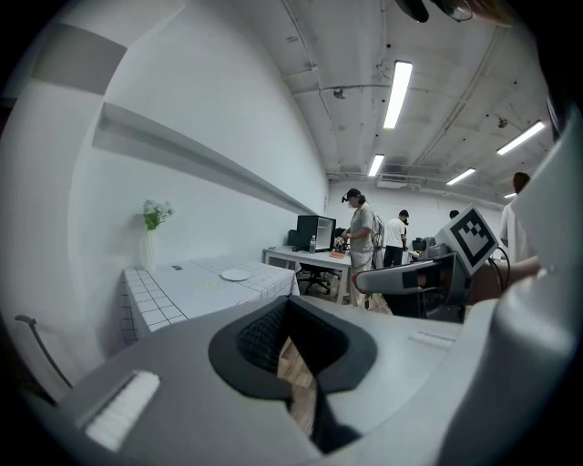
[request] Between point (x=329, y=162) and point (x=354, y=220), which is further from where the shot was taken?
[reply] point (x=329, y=162)
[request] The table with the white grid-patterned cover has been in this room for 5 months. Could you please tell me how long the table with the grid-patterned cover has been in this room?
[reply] It has been in this room for 5 months.
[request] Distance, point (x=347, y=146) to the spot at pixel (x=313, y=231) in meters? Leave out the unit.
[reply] 2.75
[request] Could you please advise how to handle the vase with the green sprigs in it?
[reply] Grip the vase gently around its body and keep it upright so that it doesn't tip over or spill.
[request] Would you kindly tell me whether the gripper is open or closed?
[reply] It looks open.
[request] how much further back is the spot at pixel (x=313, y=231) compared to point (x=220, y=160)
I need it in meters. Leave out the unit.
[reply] 0.82
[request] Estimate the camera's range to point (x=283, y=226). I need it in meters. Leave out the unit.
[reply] 1.98
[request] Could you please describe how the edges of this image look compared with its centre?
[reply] The corners fade to black, and the view is curved as if through a wide-angle lens.
